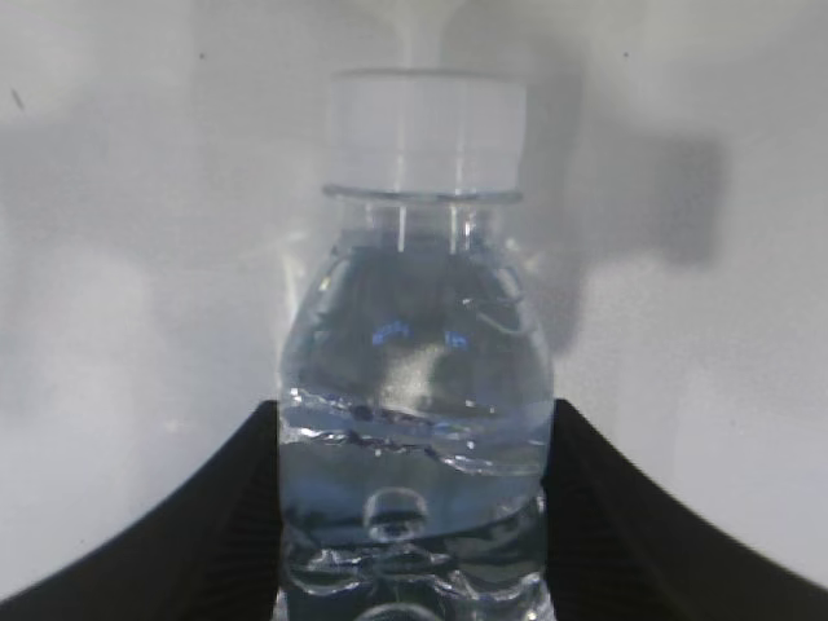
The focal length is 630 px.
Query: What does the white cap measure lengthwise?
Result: ~1.6 inches
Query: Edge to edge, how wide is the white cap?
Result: ~1.0 inches
